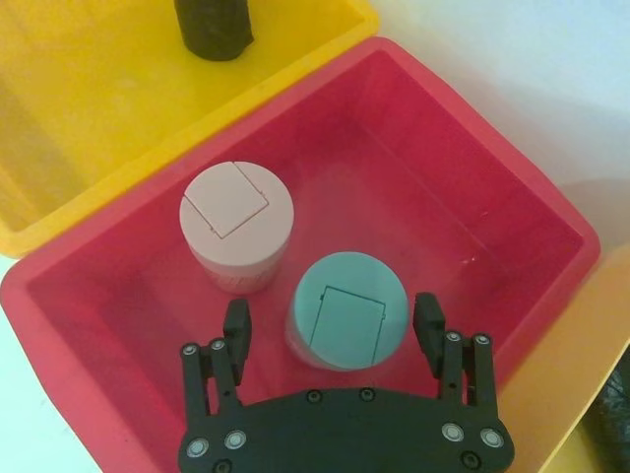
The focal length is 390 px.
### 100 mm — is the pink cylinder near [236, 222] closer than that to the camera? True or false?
False

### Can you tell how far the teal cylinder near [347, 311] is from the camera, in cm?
16.4 cm

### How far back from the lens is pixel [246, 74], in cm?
28.7 cm

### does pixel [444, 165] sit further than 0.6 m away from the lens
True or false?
False

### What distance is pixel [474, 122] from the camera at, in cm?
22.3 cm

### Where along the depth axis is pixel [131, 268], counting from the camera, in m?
0.218 m

